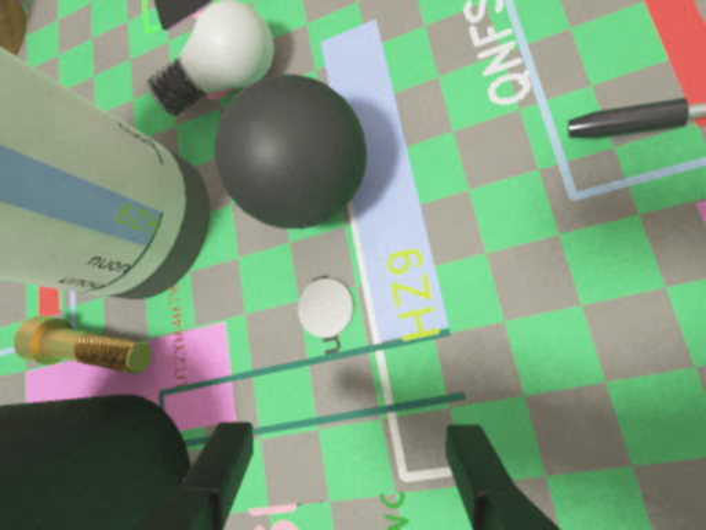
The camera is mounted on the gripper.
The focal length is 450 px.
how far away is the bolt seen at (77, 347) from the camera in this shot
Roughly is fine.
Answer:
17 cm
How far is the plug seen at (634, 119) from me, looking through this camera? Roughly is fine.
Answer:
13 cm
Which one's further back, the ball seen at (290, 151) or the spot at (138, 247)?
Answer:
The spot at (138, 247)
Say which is nearer to the lens: the bulb seen at (215, 57) or the spot at (541, 290).
Answer:
The spot at (541, 290)
Which of the two, the spot at (224, 65) or the spot at (503, 377), is further from the camera?
Answer:
The spot at (224, 65)
What is the distance between the bulb seen at (215, 57) and the ball seen at (290, 151), measured point to point? Roughly is fine.
Answer:
7 cm
